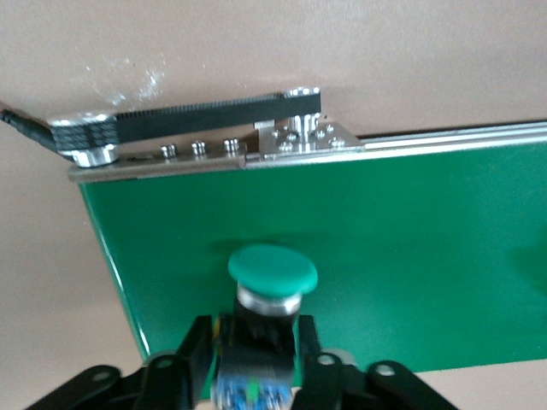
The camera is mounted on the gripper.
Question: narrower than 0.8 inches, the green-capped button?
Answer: No.

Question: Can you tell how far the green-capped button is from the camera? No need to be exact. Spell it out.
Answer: Six inches.

